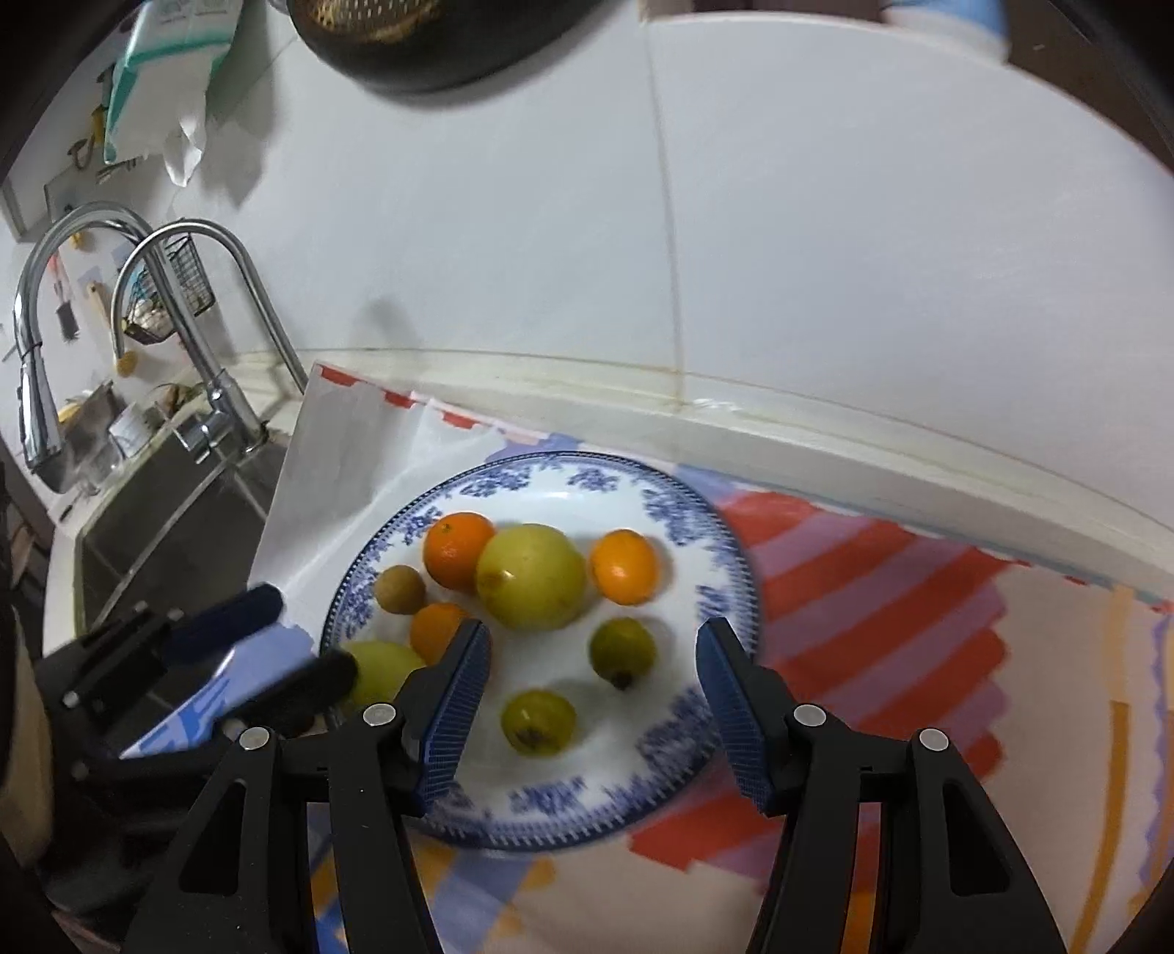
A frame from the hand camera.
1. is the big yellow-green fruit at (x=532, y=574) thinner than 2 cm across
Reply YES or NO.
NO
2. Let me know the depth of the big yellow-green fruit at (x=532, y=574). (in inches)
7.1 in
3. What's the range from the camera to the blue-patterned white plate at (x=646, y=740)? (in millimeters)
157 mm
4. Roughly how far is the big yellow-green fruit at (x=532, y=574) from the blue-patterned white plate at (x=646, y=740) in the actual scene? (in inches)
3.1 in
